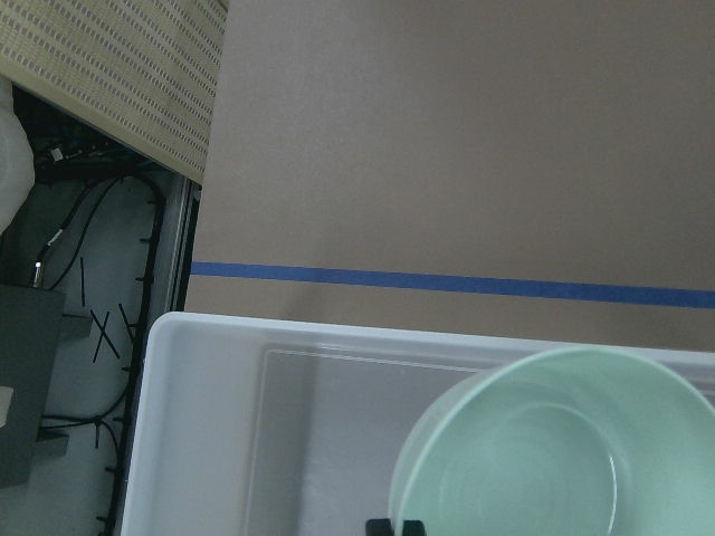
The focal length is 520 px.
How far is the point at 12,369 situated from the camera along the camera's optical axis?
1.11 metres

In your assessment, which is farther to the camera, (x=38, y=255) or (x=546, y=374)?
(x=38, y=255)

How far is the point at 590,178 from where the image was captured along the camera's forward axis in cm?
31.7

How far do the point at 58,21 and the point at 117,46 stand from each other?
0.11m

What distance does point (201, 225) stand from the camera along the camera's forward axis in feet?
1.30

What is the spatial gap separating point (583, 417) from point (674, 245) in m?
0.14

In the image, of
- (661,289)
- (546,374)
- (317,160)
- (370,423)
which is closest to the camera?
(546,374)

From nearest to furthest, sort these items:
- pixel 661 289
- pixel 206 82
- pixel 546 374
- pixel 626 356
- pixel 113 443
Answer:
pixel 626 356 → pixel 546 374 → pixel 661 289 → pixel 206 82 → pixel 113 443

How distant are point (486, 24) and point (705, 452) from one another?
291 millimetres

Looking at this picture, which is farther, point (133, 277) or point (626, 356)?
point (133, 277)

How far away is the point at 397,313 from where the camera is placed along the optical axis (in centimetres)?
33.8

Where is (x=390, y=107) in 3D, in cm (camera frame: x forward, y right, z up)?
(36.6, 2.3, 11.5)

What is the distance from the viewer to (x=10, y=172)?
92.0 cm

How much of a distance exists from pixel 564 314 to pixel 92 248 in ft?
4.33

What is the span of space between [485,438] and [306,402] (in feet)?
0.49

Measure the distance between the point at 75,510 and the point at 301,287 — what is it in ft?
4.09

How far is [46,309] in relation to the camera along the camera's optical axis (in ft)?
3.79

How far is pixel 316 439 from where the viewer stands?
1.108 feet

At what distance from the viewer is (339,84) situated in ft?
1.25

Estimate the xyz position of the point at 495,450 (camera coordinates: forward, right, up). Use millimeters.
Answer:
(225, 59, -78)

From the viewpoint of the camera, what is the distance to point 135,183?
133.9 centimetres

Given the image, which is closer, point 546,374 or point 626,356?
point 626,356

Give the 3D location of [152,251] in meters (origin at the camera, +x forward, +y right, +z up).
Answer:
(1.278, -0.505, 0.048)
